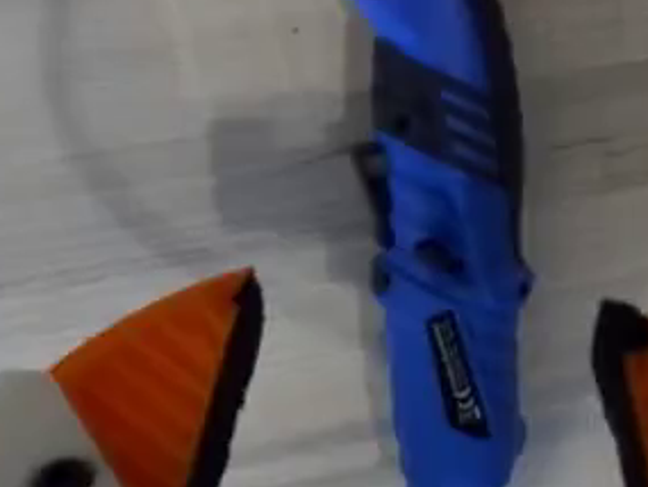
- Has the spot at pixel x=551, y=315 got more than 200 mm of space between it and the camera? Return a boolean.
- True
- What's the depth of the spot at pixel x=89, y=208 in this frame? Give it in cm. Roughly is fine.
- 29 cm.
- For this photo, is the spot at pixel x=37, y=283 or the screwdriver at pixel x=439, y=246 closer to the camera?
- The screwdriver at pixel x=439, y=246.
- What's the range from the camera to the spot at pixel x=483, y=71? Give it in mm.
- 245 mm.
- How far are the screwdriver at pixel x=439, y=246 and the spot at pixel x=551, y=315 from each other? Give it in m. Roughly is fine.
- 0.08 m.
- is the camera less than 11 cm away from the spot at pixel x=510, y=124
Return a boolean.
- False
